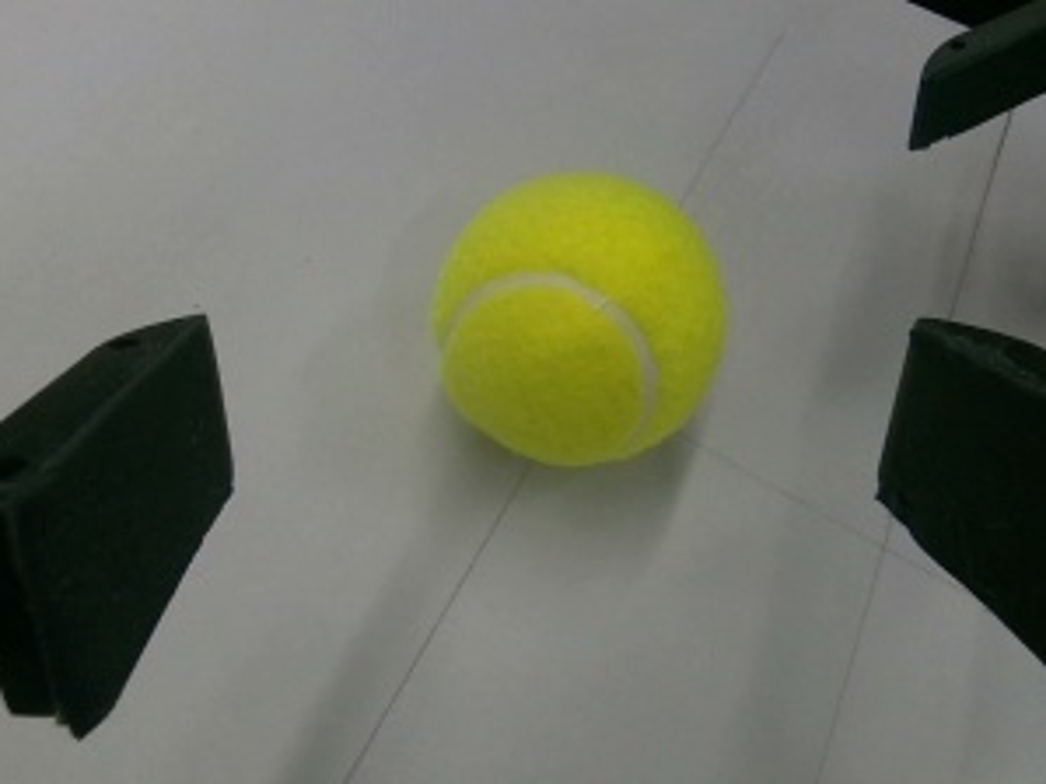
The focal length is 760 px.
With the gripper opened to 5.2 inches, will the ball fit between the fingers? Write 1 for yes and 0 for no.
1

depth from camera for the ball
6 inches

